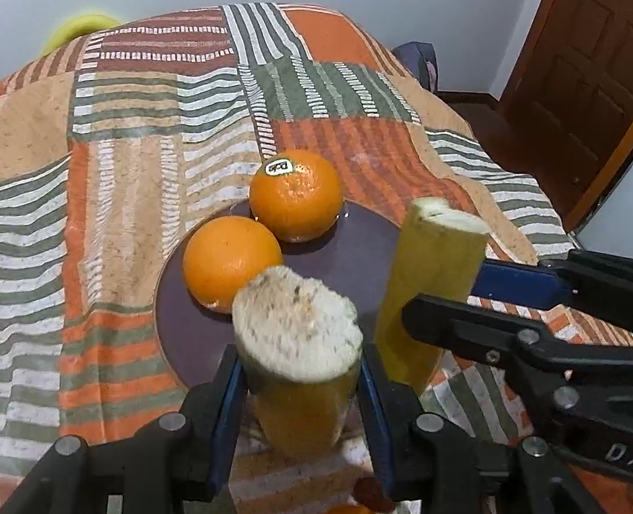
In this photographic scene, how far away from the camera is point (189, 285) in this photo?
21.0cm

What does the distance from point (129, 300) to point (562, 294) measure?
0.254 m

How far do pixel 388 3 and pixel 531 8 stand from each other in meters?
0.980

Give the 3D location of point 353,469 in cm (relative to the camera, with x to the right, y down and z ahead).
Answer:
(2.2, 12.2, 18.0)

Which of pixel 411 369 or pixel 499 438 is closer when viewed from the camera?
pixel 411 369

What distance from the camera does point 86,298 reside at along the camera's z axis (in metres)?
0.213

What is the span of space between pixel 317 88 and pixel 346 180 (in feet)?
0.452

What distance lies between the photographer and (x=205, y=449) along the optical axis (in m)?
0.070

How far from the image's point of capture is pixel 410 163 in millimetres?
379

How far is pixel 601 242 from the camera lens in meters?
1.023

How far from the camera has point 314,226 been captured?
0.248 m

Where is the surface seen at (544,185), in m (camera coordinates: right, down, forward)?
(1.158, -0.364, 1.535)

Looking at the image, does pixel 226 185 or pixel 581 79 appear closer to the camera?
pixel 226 185

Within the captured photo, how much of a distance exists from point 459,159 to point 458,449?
1.340ft

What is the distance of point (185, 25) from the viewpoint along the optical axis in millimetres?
409

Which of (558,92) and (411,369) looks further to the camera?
(558,92)

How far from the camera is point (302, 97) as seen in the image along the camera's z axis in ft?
1.236

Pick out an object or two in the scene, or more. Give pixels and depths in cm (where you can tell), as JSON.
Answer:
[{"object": "wooden door", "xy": [612, 32]}, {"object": "dark red fruit", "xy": [373, 491]}, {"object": "purple plate", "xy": [361, 254], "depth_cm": 27.1}, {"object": "plain orange", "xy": [233, 262], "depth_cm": 20.8}, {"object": "striped patchwork cloth", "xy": [11, 265], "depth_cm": 22.6}]
